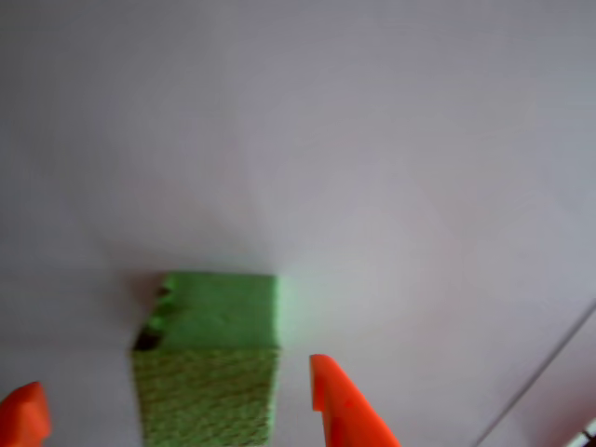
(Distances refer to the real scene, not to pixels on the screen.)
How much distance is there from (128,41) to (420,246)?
0.304 feet

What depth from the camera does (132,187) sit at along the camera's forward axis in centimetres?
8.7

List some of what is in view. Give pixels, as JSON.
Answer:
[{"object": "colored block", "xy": [209, 358]}]

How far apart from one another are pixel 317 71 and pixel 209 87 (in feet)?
0.087

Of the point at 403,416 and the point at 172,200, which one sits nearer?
the point at 172,200

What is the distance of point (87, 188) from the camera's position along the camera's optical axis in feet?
0.286

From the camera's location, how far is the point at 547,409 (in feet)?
0.414

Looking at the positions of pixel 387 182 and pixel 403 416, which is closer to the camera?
pixel 387 182

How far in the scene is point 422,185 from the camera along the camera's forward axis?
0.296ft

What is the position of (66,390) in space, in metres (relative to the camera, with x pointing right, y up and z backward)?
(-0.080, -0.057, -0.112)

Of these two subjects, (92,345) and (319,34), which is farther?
(92,345)

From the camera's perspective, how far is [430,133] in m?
0.085

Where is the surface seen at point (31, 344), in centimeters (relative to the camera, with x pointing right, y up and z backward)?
(-8.7, -3.8, -10.5)

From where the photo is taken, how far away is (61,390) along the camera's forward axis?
0.368ft

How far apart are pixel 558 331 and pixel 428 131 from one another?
8.7cm

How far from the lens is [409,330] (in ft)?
0.355

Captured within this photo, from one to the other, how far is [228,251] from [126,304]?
3.7 centimetres

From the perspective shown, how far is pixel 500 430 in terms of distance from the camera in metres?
0.130
